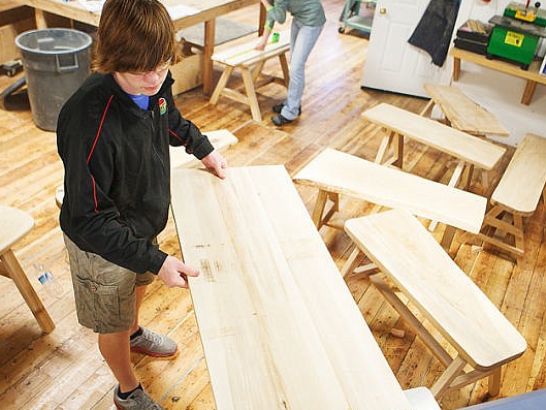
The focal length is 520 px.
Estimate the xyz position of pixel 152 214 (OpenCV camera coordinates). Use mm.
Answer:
(-359, 28, 1566)

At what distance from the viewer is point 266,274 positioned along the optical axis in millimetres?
1582

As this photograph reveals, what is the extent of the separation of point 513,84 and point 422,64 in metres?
0.90

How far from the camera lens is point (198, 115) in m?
4.32

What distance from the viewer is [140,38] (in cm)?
121

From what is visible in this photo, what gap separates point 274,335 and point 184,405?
96cm

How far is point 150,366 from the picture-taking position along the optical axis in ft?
7.51

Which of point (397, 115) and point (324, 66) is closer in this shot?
point (397, 115)

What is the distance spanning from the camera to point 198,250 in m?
1.66

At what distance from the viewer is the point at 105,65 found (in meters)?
1.26

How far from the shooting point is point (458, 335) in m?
1.89

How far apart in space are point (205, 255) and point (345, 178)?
131 centimetres

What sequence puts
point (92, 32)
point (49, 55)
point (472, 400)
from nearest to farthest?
1. point (472, 400)
2. point (49, 55)
3. point (92, 32)

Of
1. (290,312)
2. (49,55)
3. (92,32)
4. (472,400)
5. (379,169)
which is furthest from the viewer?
(92,32)

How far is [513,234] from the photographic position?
3263mm

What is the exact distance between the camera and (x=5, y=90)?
407 cm

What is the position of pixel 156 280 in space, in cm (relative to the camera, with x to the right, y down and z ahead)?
(-62, 40, 277)

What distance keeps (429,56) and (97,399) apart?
4.12 m

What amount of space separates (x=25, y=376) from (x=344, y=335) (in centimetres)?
149

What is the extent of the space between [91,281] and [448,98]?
3186mm

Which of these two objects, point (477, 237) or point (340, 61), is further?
point (340, 61)

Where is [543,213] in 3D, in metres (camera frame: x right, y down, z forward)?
(1.96, 0.06, 3.67)
